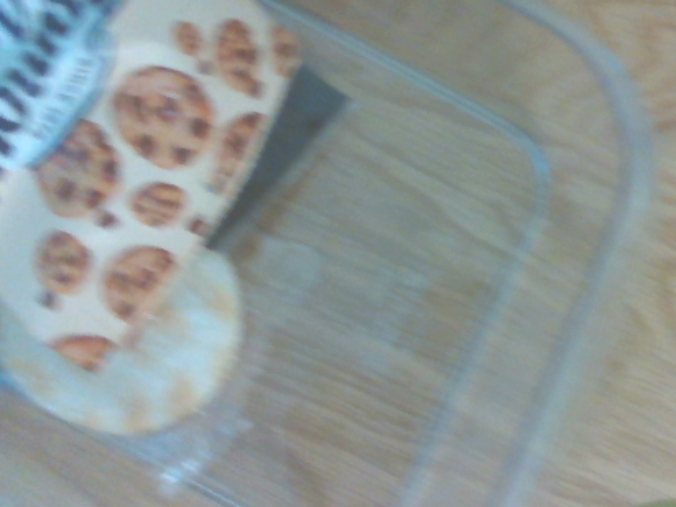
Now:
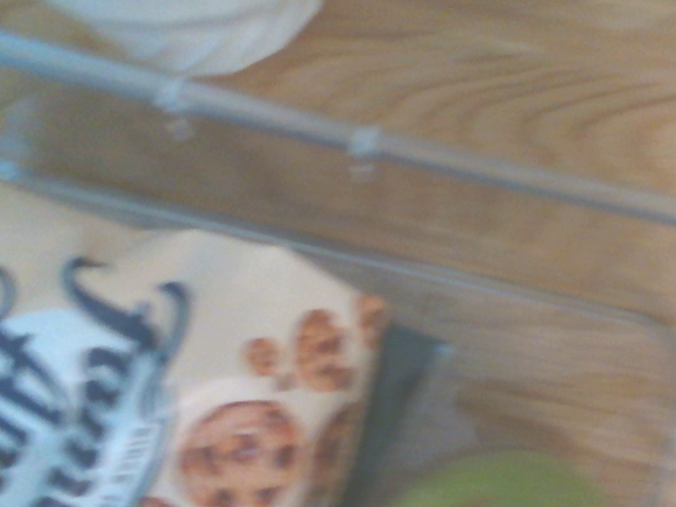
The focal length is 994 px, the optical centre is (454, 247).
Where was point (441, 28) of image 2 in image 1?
out of view
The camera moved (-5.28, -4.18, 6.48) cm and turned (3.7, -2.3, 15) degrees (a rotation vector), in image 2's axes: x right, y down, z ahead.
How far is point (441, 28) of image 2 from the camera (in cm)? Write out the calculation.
Match in image 1: out of view, so can't triangulate
Depth ≈ 26.8 cm
